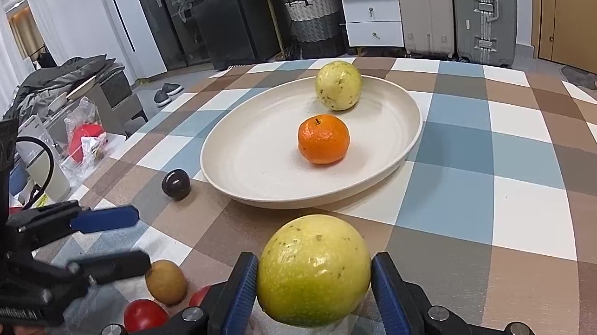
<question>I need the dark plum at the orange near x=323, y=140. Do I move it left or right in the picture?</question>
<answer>right</answer>
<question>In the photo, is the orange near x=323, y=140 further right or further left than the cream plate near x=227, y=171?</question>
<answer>right</answer>
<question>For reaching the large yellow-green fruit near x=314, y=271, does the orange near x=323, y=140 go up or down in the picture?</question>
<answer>down</answer>
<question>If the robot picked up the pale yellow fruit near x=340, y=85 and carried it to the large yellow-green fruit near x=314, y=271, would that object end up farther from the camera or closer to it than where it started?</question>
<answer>closer</answer>
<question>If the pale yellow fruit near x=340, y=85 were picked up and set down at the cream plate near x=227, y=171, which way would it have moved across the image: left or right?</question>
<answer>left</answer>
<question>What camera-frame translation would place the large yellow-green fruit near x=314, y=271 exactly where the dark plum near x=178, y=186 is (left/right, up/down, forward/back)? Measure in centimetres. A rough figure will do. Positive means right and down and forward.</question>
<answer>(-14, -4, 15)</answer>
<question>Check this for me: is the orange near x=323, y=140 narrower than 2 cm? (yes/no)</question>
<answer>No</answer>
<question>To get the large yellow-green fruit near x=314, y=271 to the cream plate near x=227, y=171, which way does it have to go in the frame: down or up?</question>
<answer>up</answer>
